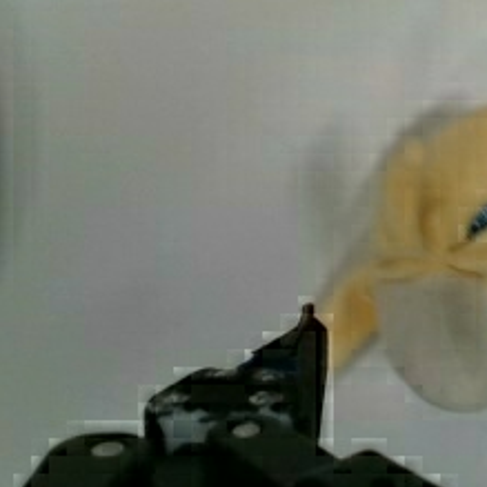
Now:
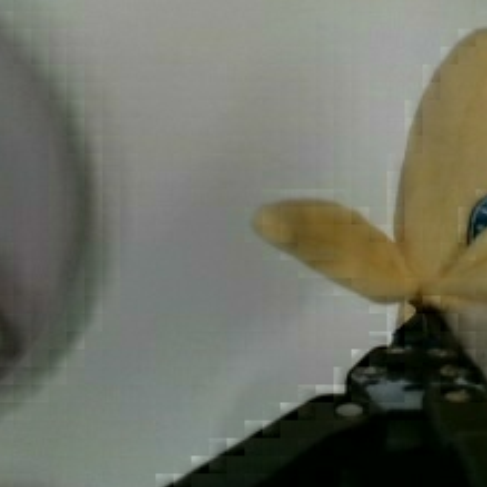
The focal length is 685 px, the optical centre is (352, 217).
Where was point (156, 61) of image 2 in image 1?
[114, 41]
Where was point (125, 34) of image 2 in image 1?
[78, 8]
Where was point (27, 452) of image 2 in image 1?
out of view
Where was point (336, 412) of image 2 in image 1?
on the gripper
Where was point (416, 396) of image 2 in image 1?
on the gripper
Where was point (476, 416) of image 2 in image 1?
on the gripper
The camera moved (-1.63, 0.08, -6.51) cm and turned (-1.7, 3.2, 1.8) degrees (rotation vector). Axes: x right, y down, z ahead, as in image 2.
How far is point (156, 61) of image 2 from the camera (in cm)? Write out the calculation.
In image 1: (114, 41)
Lens distortion: small
Corrected for the turn = (114, 41) rotated by (1.7, -3.2, -1.8) degrees = (62, 24)
Disparity in x = 62 − 156 = -94 px
Pixels from centre = 62 − 352 = -290 px
Depth = (focal length × move right − pixels from centre × move ahead) ÷ disparity = (685 × (-1.63) − (-290) × (-6.51)) ÷ (-94) = (-1116.55 − 1887.9) ÷ (-94) = -3004.45 ÷ (-94) = 32.0 cm
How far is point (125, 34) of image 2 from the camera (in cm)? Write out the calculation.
In image 1: (78, 8)
Lens distortion: small
Corrected for the turn = (78, 8) rotated by (1.7, -3.2, -1.8) degrees = (23, -10)
Disparity in x = 23 − 125 = -102 px
Pixels from centre = 23 − 352 = -329 px
Depth = (focal length × move right − pixels from centre × move ahead) ÷ disparity = (685 × (-1.63) − (-329) × (-6.51)) ÷ (-102) = (-1116.55 − 2141.79) ÷ (-102) = -3258.34 ÷ (-102) = 31.9 cm
